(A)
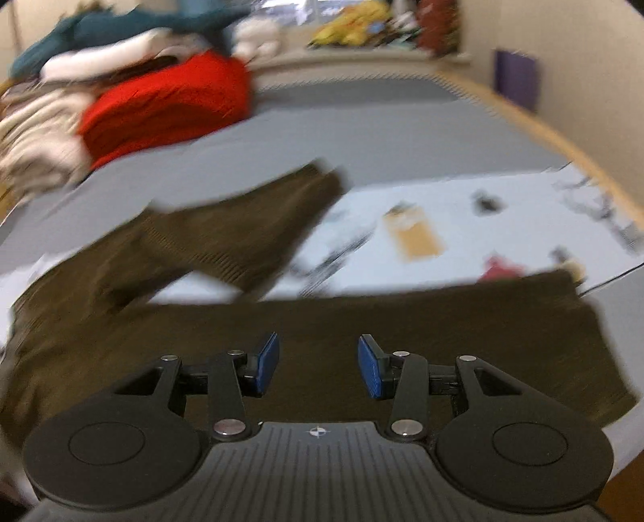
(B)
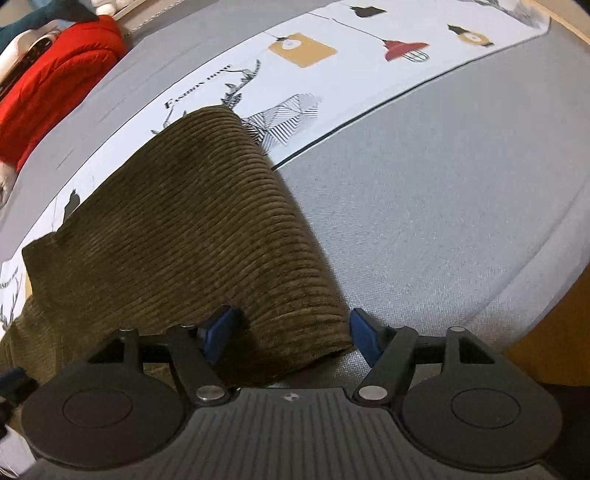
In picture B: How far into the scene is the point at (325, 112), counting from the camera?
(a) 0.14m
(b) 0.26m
(b) 0.26m
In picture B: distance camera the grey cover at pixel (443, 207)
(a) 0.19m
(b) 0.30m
(a) 0.19m
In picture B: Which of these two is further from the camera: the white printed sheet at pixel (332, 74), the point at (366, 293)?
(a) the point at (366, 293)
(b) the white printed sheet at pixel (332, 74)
(b) the white printed sheet at pixel (332, 74)
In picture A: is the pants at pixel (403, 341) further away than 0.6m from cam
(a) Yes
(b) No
(b) No
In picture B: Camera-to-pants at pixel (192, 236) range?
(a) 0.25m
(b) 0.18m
(b) 0.18m
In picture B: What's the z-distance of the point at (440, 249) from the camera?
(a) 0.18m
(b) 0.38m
(a) 0.18m
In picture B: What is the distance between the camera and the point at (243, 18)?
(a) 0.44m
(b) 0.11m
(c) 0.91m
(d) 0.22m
(a) 0.44m
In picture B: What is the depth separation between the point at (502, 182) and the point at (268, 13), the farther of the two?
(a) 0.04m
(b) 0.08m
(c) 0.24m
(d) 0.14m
(c) 0.24m
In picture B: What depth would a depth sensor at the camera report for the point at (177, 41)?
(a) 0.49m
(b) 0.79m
(a) 0.49m
